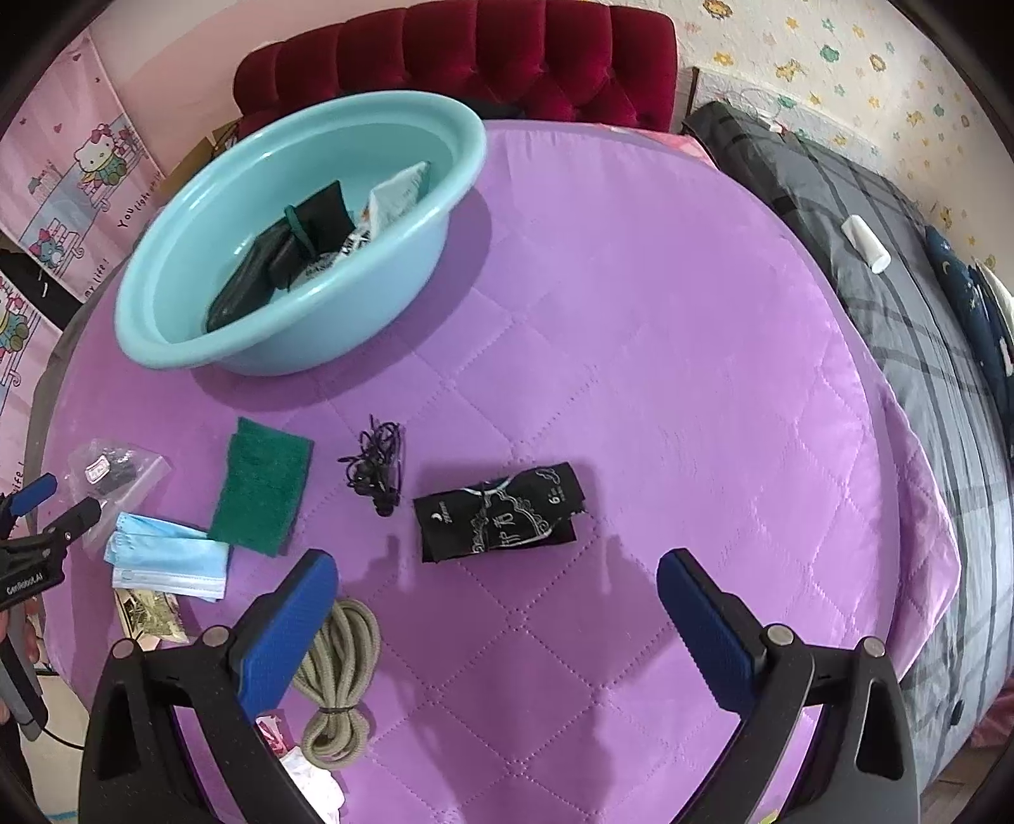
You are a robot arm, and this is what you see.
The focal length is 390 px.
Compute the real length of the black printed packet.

7.5 cm

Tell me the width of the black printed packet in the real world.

3.2 cm

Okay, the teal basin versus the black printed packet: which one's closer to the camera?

The black printed packet

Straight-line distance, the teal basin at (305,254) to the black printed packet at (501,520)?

24.7 cm

